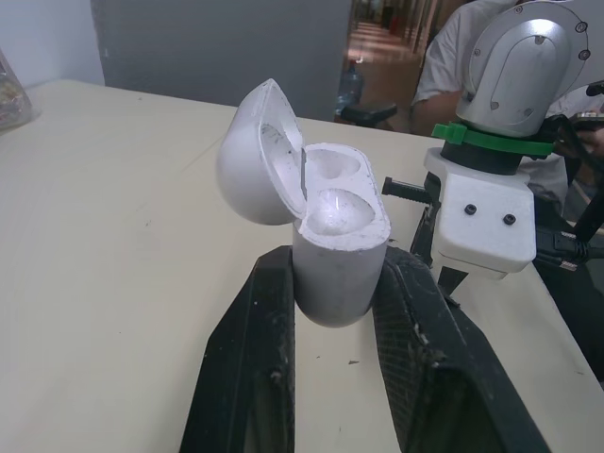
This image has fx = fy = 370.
how far is it point (394, 377) to point (535, 21)
Answer in cm.
Answer:
It's about 20.0 centimeters.
What's the front-to-back distance from point (394, 377) to point (582, 57), relative to the camera? Answer in cm.
Answer:
Roughly 11.3 centimeters.
What is the depth value of point (503, 246)? Answer in cm.
Answer:
Looks like 17.2 centimeters.
what depth is point (567, 388) at
Answer in cm.
Answer:
Close to 24.1 centimeters.
Give the depth of point (473, 331) relative to the camera. Answer in cm.
Answer:
That's 6.4 centimeters.
Give the depth of point (535, 21) relative to the camera. Answer in cm.
Answer:
It's about 18.4 centimeters away.
